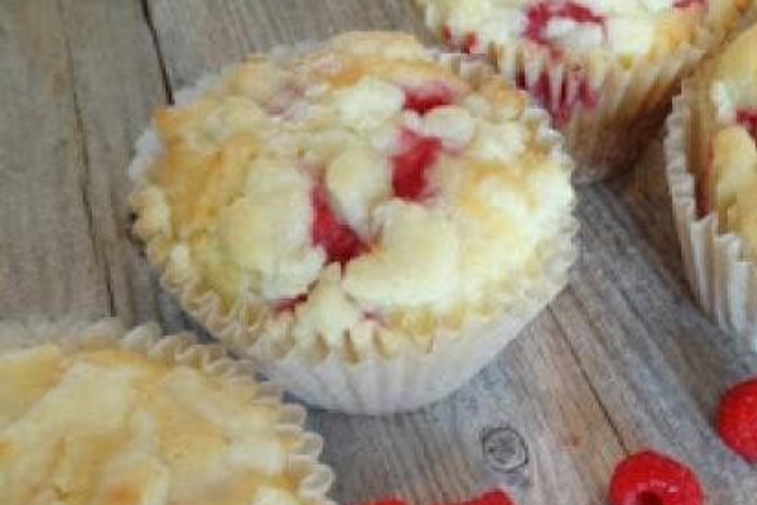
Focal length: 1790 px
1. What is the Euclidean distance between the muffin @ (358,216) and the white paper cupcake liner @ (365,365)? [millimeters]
~24 mm
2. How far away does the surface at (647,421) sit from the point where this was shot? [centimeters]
The surface at (647,421) sits about 32.2 cm away.
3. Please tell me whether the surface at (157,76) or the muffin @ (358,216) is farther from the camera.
The surface at (157,76), I'd say.
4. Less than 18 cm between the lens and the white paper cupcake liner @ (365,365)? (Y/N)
N.
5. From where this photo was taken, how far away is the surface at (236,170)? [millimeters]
Depth: 296 mm.
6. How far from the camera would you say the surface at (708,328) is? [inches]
Approximately 13.2 in.
